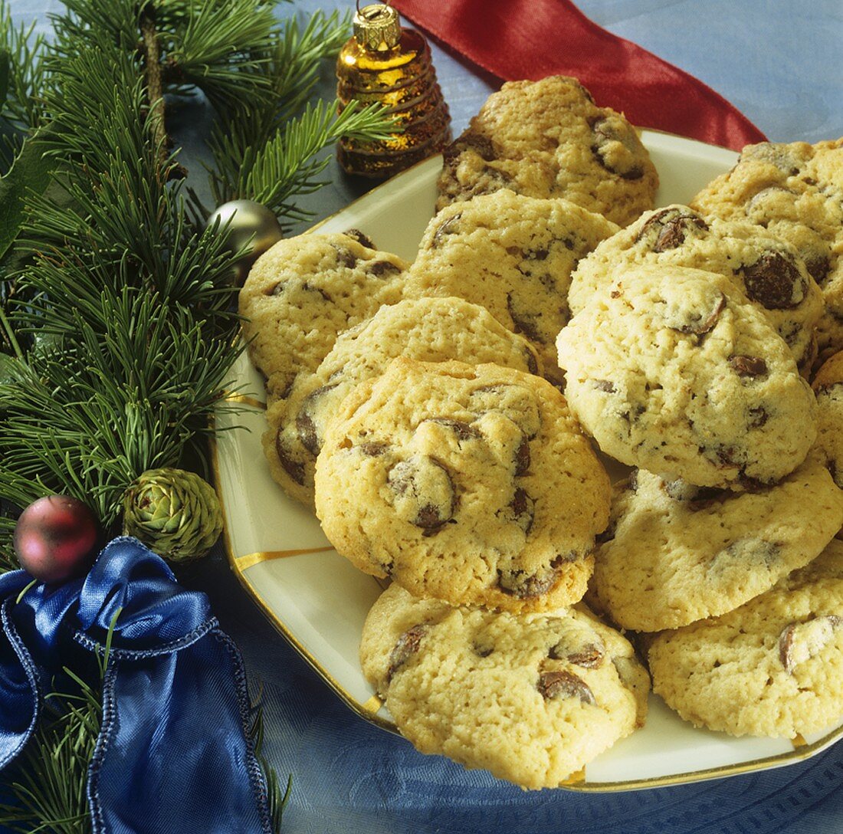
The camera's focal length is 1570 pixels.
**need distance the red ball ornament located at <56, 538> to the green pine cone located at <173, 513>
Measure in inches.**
1.2

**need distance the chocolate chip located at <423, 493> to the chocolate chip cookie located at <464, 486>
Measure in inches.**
0.4

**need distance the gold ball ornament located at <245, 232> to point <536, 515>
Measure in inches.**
5.4

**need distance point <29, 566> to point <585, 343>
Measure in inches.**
6.0

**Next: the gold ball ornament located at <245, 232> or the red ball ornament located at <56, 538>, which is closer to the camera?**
red ball ornament

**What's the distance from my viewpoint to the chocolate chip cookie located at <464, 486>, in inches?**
15.1

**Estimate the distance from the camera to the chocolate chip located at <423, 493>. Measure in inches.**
15.0

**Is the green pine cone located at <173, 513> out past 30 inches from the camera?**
No.

